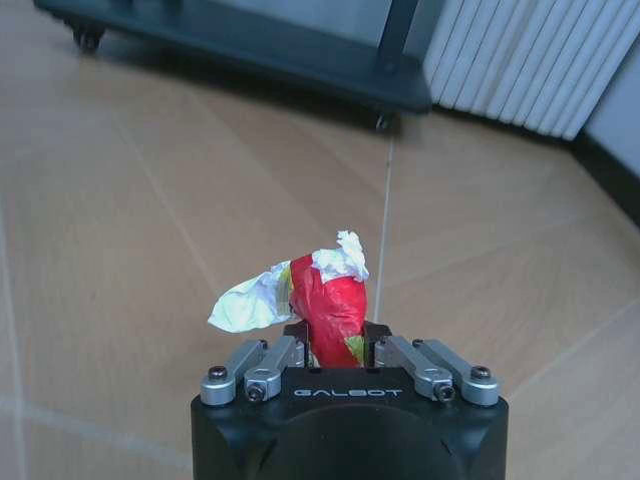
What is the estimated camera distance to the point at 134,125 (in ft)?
1.771

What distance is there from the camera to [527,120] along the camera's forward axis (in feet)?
2.902

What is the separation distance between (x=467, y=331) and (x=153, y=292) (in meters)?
0.287

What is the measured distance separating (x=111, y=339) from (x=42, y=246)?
0.122 meters

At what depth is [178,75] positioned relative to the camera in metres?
0.735

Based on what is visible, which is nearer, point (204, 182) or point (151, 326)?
point (151, 326)

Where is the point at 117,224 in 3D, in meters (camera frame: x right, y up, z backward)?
(-0.195, 0.015, -0.374)

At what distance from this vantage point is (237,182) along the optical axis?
48.6cm

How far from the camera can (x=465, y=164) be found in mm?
711

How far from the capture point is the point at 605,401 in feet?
1.131

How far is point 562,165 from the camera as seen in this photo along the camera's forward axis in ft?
2.748

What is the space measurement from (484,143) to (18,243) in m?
0.814

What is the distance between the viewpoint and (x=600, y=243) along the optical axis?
1.923ft

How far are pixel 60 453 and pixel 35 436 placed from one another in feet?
0.062

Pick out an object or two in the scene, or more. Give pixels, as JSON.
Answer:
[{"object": "crumpled red-and-white wrapper", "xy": [326, 295]}]

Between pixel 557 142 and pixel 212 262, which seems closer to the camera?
pixel 212 262

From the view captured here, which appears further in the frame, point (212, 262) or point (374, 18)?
point (374, 18)

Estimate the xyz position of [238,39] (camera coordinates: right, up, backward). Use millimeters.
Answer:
(-147, 361, -702)
